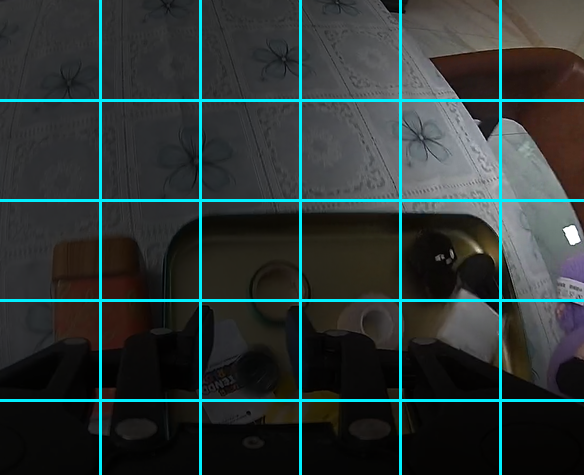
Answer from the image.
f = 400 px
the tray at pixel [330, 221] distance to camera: 336 mm
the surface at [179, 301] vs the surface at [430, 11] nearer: the surface at [179, 301]
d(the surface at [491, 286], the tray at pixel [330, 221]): 167 mm
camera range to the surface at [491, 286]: 341 mm
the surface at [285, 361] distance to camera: 301 mm
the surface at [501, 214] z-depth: 418 mm
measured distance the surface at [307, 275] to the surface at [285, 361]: 75 mm
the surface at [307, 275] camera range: 335 mm
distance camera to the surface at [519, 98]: 738 mm
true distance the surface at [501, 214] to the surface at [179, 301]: 360 mm
